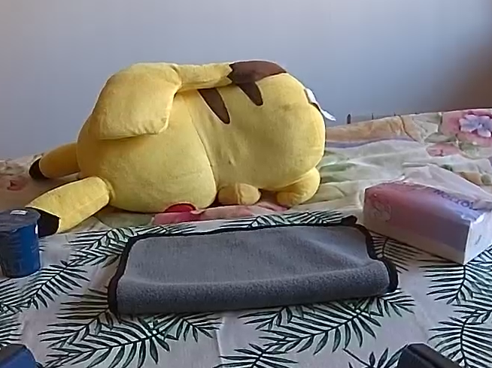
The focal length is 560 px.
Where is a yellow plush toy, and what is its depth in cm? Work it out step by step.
Pixel: (207, 149)
Edges: (167, 63), (182, 204)
Apparent span = sqrt((182 - 167)^2 + (204 - 63)^2) = 142 px
Actual span: about 22.1 cm
Depth = focal length * actual span / apparent span = 560 * 22.1 / 142 = 87.2 cm
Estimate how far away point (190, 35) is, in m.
1.780
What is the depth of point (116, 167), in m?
0.807
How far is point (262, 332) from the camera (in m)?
0.519
